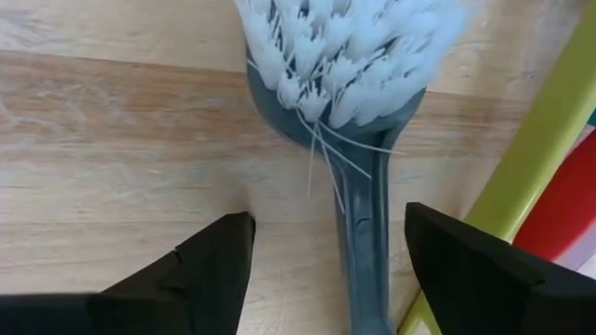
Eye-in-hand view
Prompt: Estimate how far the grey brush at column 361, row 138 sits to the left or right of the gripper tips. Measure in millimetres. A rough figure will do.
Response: 8 mm right

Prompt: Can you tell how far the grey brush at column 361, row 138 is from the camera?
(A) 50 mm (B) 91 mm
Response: B

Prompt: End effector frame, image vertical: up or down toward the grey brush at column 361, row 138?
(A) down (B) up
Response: B

